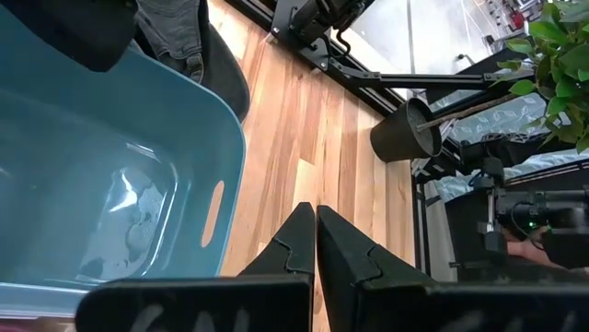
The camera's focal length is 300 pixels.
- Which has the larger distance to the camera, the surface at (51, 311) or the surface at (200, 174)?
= surface at (200, 174)
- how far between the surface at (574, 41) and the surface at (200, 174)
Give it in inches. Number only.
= 17.5
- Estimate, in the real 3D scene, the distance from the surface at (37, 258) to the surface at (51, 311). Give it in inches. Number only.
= 5.9
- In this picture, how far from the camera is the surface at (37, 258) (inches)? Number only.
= 9.7
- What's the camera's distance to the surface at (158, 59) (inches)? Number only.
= 14.1
